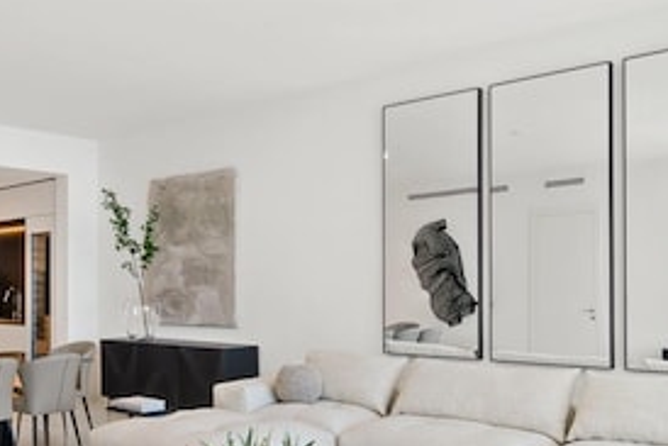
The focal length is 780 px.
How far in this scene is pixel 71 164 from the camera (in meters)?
8.20

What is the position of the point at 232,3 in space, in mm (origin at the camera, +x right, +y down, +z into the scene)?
(-605, -1247, 4659)

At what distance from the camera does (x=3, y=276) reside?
379 inches

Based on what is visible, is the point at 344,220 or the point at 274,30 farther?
the point at 344,220

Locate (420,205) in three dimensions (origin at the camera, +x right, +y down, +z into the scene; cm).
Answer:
(60, -10, 605)

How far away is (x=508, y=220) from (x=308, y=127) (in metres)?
1.95

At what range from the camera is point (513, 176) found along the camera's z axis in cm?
568

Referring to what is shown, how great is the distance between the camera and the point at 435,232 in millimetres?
5967

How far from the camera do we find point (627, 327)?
5.15 metres

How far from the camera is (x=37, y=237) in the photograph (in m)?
8.90

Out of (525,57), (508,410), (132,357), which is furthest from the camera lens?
(132,357)

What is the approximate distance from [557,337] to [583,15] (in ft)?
6.52

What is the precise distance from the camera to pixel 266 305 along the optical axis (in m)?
6.85

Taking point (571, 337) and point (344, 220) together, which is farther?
point (344, 220)

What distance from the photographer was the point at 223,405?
545 centimetres

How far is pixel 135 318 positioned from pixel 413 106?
134 inches

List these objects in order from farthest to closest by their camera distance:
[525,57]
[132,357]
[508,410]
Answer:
[132,357], [525,57], [508,410]

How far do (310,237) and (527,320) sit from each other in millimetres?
1942

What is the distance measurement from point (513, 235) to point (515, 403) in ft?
4.13

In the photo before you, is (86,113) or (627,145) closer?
(627,145)

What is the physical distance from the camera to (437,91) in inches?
241

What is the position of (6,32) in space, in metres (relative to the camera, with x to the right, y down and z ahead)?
(-2.09, -1.22, 4.87)

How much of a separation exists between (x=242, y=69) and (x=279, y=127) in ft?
3.29
